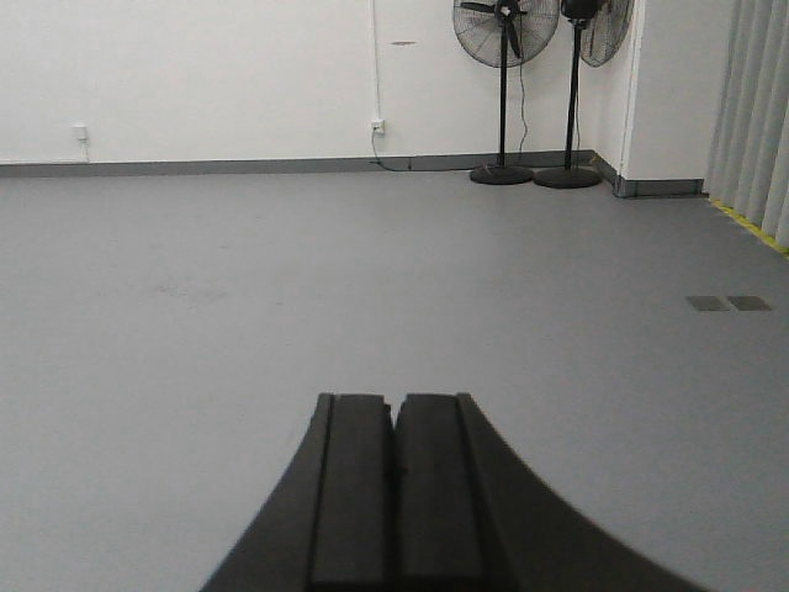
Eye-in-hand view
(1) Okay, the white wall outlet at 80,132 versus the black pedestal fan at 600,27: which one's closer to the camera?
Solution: Pretty sure it's the black pedestal fan.
